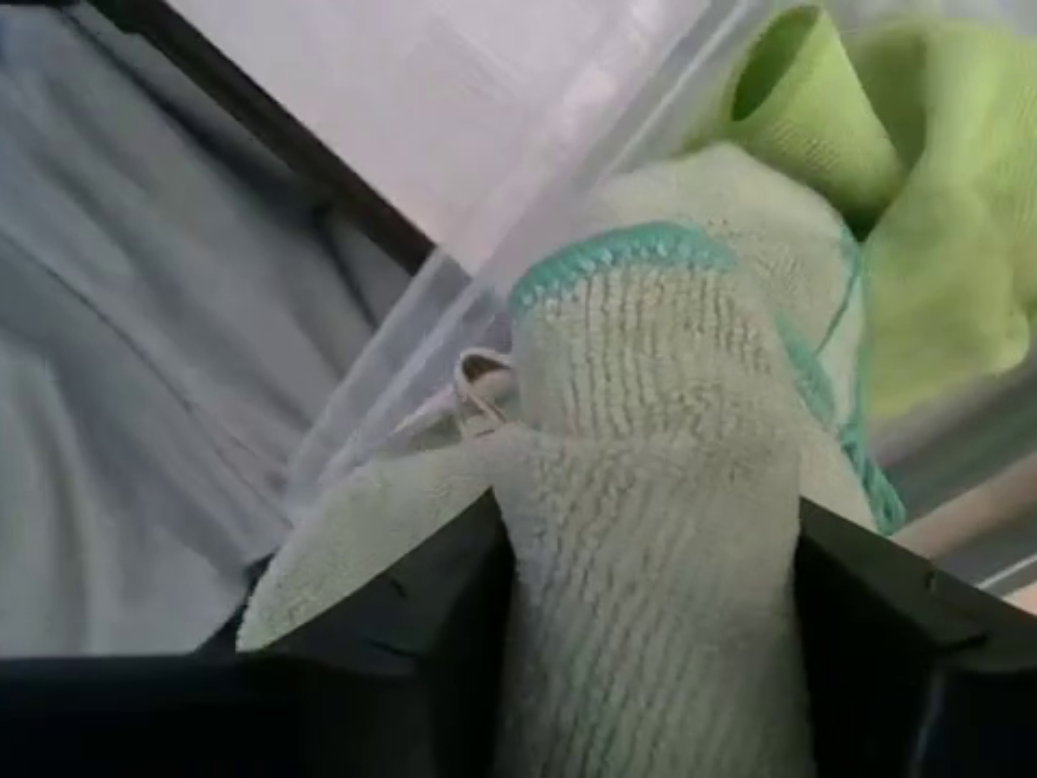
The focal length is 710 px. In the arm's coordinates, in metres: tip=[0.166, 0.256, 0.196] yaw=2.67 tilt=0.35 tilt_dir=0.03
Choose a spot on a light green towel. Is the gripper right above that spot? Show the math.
Light green towel: at (662, 431)
Spot straight below the gripper: (643, 512)
Offset right in the picture ≈ 0.004 m
Offset up in the picture ≈ 0.023 m
Picture right, in the arm's axes = (cos(yaw), sin(yaw)) = (cos(2.67), sin(2.67)) = (-0.891, 0.454)
Picture up, in the arm's axes = (-sin(yaw), cos(yaw)) = (-0.454, -0.891)
Move = offset right × picture right + offset up × picture up = 0.004 × (-0.891, 0.454) + 0.023 × (-0.454, -0.891) = (-0.014, -0.019) m
Target = tip + move = (0.166, 0.256) + (-0.014, -0.019) = (0.152, 0.237) m
Distance to move = √((-0.014)² + (-0.019)²) = 0.024 m
Lined up (within 0.02 m)? 0.024 ≥ 0.02, so no
